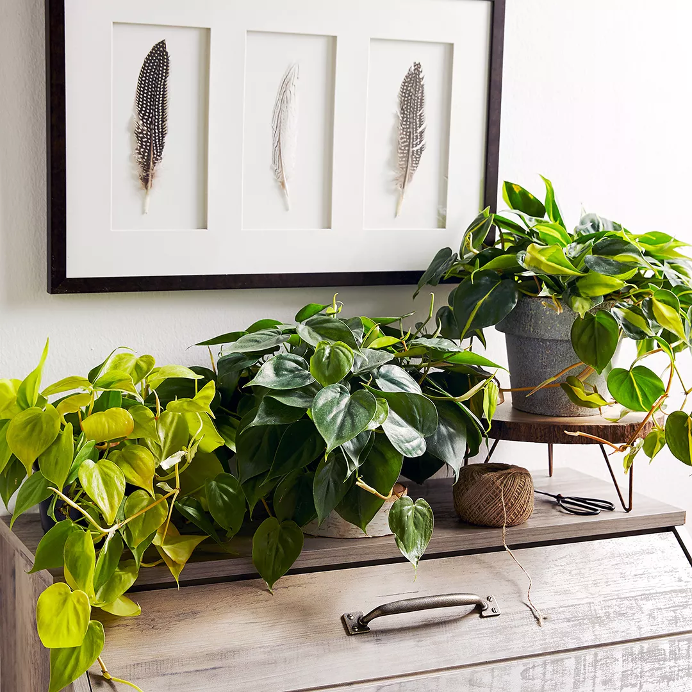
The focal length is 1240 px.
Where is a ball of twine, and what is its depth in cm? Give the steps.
Location: (493, 494)
Endpoints: (454, 493), (533, 496)
Span in pixels = √((533 - 454)² + (496 - 493)²) = 79 px
True span ≈ 8.6 cm
Distance = focal length · true span / span in pixels = 1240 · 8.6 / 79 = 135.0 cm
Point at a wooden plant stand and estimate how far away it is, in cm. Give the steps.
Location: (559, 435)
Endpoints: (492, 423), (642, 437)
Span in pixels = √((642 - 492)² + (437 - 423)²) = 151 px
True span ≈ 16.7 cm
Distance = focal length · true span / span in pixels = 1240 · 16.7 / 151 = 137.1 cm
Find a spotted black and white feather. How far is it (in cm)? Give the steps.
Location: (150, 115)
Endpoints: (144, 213), (161, 41)
Span in pixels = √((161 - 144)² + (213 - 41)²) = 173 px
True span ≈ 19.2 cm
Distance = focal length · true span / span in pixels = 1240 · 19.2 / 173 = 137.6 cm
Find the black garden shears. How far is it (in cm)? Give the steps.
Location: (580, 504)
Endpoints: (534, 491), (613, 510)
Span in pixels = √((613 - 534)² + (510 - 491)²) = 81 px
True span ≈ 9.5 cm
Distance = focal length · true span / span in pixels = 1240 · 9.5 / 81 = 145.4 cm
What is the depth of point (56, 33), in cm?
132.1
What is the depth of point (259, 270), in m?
1.452
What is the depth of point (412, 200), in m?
1.510
